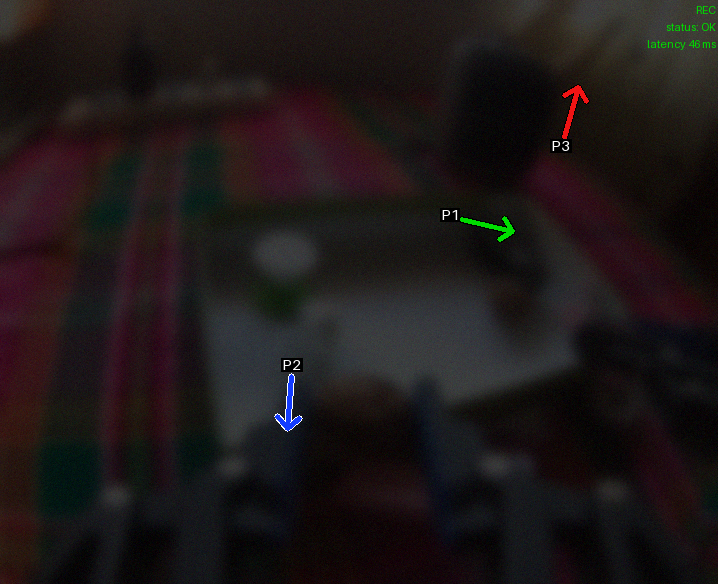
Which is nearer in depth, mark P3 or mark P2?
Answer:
mark P2
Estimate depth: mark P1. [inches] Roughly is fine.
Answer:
12
